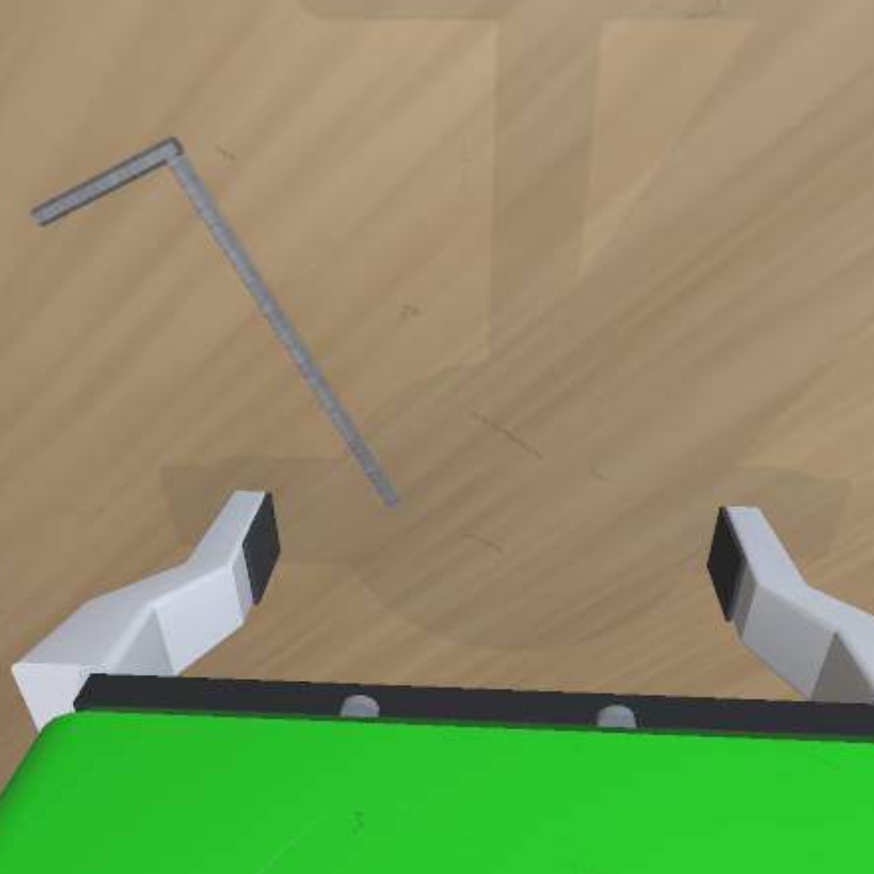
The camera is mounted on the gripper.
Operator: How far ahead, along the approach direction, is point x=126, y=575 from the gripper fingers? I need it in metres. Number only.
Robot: 0.006
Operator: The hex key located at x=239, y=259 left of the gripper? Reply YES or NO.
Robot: YES
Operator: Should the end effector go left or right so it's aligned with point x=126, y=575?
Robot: left
